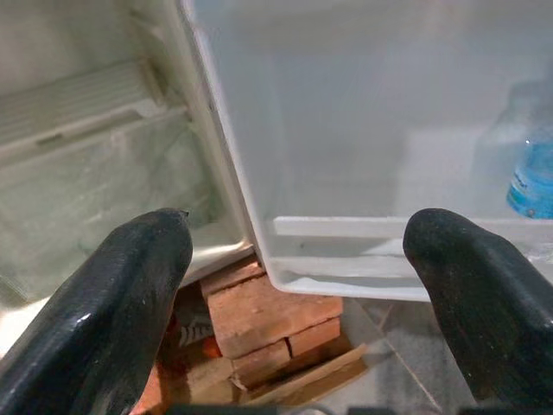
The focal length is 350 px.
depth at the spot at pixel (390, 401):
616 mm.
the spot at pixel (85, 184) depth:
514 mm.
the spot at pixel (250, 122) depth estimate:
329 mm.
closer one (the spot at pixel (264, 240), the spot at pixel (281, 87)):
The spot at pixel (281, 87).
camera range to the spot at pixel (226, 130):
324 mm.
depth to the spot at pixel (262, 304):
568 mm.
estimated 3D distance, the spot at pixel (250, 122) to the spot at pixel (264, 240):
144 mm.
